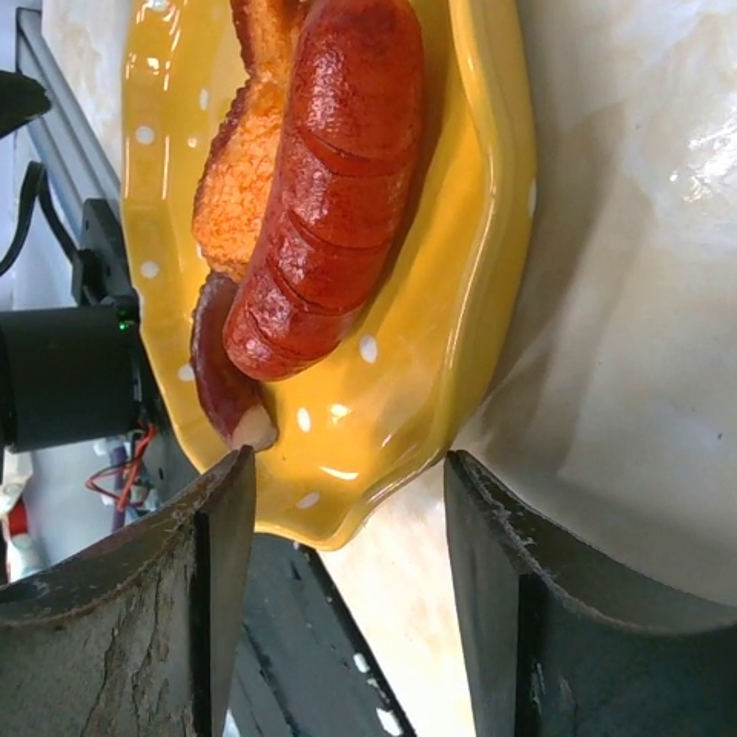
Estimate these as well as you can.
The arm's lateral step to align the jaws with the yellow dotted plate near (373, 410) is 0.2 inches right.
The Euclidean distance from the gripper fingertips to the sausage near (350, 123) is 2.8 inches.
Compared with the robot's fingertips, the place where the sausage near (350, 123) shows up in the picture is higher.
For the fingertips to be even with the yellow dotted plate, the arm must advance 0.8 inches.
